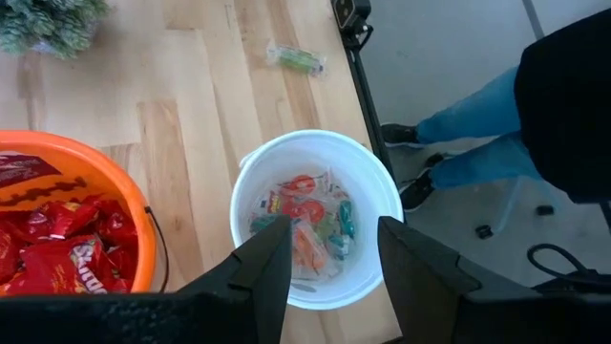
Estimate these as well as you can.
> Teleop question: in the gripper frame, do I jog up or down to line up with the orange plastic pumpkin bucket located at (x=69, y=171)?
Down
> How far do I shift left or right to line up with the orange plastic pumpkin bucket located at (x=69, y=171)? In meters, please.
0.197 meters to the left
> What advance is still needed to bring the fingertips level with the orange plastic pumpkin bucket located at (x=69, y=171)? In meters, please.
0.128 meters
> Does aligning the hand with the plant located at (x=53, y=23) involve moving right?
Nope
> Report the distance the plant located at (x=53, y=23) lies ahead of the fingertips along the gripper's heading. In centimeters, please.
19.4 centimeters
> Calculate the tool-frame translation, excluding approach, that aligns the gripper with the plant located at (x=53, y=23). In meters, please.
0.229 meters to the left, then 0.088 meters up
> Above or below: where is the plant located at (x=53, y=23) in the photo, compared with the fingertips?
Above
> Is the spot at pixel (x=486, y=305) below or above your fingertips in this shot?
Below
